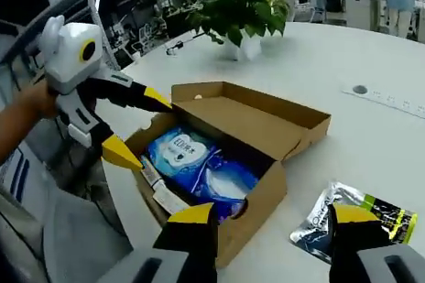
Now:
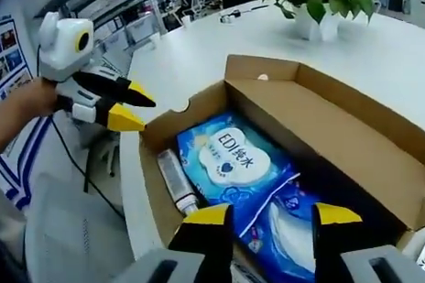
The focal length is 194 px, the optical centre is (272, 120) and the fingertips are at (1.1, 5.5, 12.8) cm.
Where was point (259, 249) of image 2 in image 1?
[200, 194]
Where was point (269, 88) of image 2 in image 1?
[203, 103]
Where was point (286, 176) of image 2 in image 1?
[212, 152]
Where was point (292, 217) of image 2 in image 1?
[218, 172]
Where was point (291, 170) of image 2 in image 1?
[216, 149]
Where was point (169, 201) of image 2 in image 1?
[148, 187]
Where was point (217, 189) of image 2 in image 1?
[175, 170]
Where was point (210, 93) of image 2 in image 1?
[164, 114]
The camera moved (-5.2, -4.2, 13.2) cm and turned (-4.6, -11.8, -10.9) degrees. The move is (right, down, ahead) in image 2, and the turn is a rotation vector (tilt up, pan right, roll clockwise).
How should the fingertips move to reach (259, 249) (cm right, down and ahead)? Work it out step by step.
Match in image 1: (200, 194)
Lens distortion: too large to triangulate
Estimated depth ≈ 13.7 cm
Right of the camera ≈ -1.1 cm
Down from the camera ≈ 10.9 cm
Offset = (right, down, depth) - fingertips = (-1.1, 10.9, 13.7) - (1.1, 5.5, 12.8) = (-2.2, 5.4, 0.9) cm
If I closed now, would that point be between the fingertips? no
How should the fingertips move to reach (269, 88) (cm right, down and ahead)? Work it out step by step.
Match in image 1: (203, 103)
Lens distortion: too large to triangulate
Estimated depth ≈ 28.7 cm
Right of the camera ≈ -0.4 cm
Down from the camera ≈ -4.9 cm
Offset = (right, down, depth) - fingertips = (-0.4, -4.9, 28.7) - (1.1, 5.5, 12.8) = (-1.5, -10.4, 15.9) cm
If I closed now, would that point be between the fingertips? no
